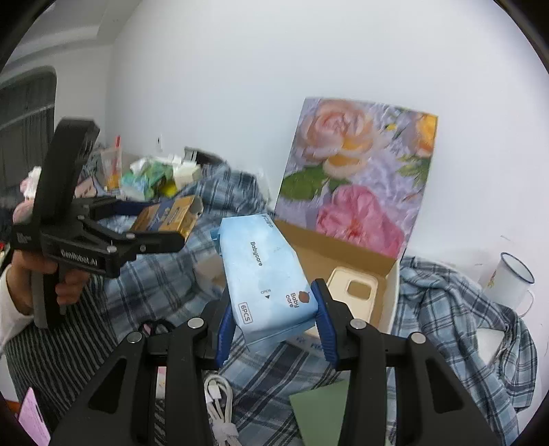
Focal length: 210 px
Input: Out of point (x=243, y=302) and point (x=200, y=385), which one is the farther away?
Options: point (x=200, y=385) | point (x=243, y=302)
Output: point (x=243, y=302)
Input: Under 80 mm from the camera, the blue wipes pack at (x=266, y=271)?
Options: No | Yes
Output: No
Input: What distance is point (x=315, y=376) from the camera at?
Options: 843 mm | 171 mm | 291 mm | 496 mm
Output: 171 mm
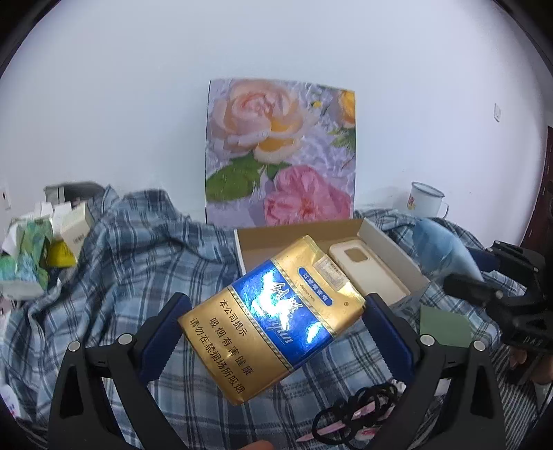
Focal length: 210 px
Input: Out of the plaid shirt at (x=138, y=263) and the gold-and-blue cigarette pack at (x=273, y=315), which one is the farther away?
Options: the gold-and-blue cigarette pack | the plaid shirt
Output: the plaid shirt
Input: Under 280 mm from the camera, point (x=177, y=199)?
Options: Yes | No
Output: No
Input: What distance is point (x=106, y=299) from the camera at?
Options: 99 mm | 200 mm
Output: 200 mm
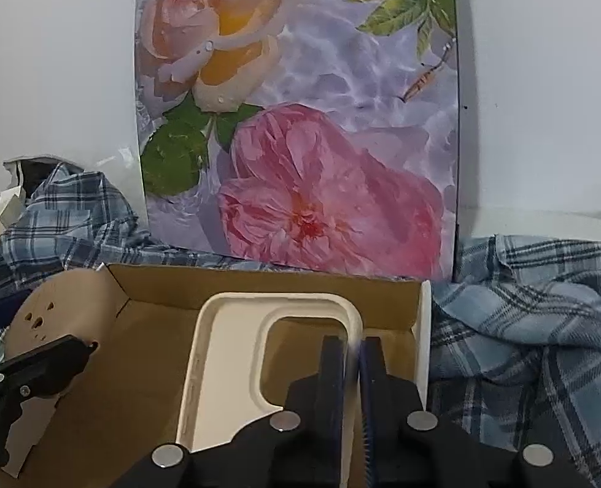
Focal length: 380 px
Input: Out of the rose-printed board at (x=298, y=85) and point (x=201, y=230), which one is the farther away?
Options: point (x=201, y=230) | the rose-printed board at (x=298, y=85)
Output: point (x=201, y=230)
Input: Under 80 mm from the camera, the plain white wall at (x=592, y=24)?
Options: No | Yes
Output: No
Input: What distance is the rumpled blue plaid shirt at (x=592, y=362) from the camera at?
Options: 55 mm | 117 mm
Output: 117 mm
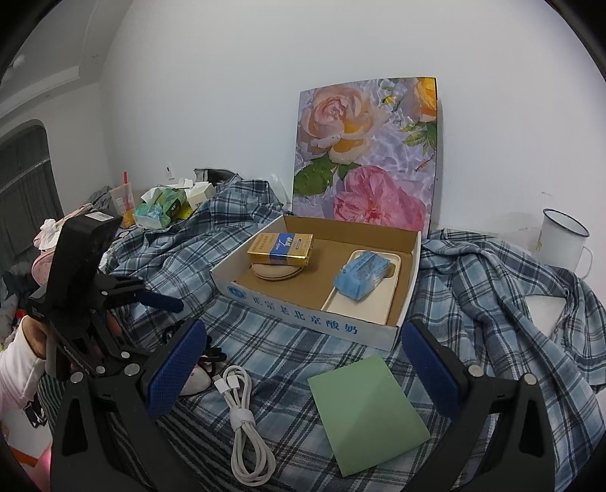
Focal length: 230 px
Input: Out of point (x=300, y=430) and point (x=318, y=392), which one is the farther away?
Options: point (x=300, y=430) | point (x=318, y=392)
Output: point (x=318, y=392)
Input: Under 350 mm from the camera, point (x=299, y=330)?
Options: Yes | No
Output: Yes
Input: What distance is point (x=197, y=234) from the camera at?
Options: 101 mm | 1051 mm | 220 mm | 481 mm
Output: 481 mm
